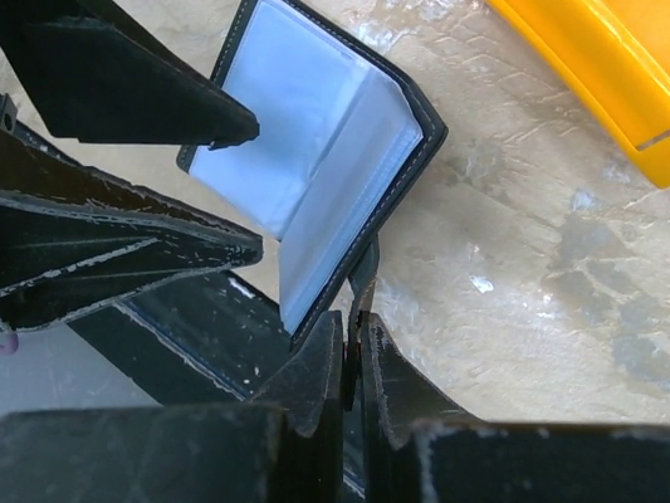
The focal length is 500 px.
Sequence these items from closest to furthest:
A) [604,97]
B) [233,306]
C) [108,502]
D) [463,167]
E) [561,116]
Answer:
1. [108,502]
2. [604,97]
3. [561,116]
4. [463,167]
5. [233,306]

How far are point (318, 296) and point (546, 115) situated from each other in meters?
0.112

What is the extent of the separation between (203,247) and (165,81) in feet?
0.196

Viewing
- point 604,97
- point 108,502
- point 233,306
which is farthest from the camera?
point 233,306

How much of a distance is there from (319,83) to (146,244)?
111 millimetres

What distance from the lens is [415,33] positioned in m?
0.205

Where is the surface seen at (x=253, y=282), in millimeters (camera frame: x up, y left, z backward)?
(-17, 45, -275)

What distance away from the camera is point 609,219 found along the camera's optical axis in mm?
187

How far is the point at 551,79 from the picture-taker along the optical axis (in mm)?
185

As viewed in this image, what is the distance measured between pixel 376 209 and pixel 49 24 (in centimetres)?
11.2

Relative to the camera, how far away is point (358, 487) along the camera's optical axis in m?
0.266

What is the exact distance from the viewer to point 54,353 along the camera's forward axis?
365 mm

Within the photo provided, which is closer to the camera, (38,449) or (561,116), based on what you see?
(38,449)

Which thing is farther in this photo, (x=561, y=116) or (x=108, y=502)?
(x=561, y=116)

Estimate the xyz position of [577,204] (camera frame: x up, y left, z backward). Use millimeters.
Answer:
(19, -96, -191)

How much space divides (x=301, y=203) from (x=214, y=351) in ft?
0.378

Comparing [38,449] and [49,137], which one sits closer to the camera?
[38,449]

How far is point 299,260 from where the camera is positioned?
200mm

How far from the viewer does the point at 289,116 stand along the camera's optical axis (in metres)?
0.229

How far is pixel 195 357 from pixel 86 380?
11.1cm

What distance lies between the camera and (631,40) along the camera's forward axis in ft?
0.442

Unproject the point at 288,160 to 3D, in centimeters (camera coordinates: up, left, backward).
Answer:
(4.3, 2.2, -23.4)

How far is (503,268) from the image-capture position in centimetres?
21.0
